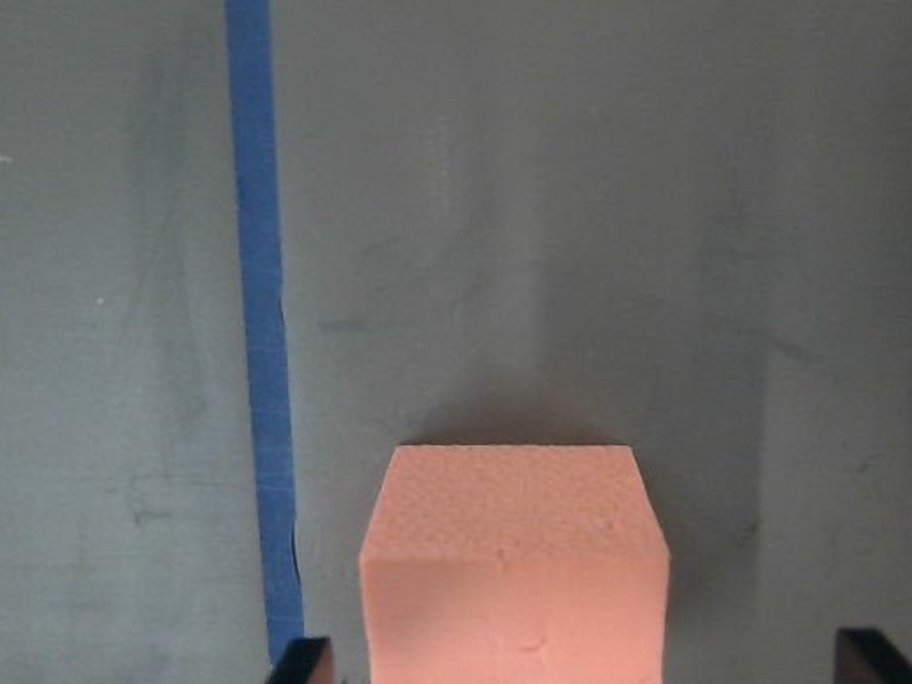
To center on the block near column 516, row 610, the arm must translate left.
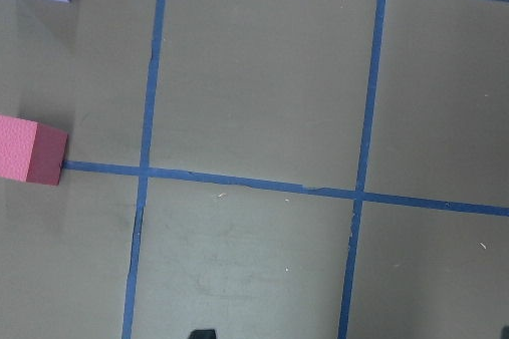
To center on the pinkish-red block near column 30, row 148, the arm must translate left.
